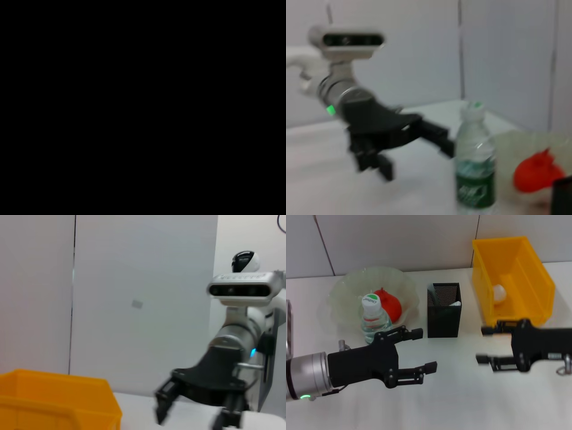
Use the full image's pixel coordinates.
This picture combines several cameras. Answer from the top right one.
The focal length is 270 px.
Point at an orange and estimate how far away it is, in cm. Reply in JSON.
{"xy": [536, 172], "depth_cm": 42.4}
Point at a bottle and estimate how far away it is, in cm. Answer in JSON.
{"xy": [475, 167], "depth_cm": 36.7}
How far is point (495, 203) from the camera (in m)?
0.403
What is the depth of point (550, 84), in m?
0.604
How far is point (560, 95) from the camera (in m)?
0.585
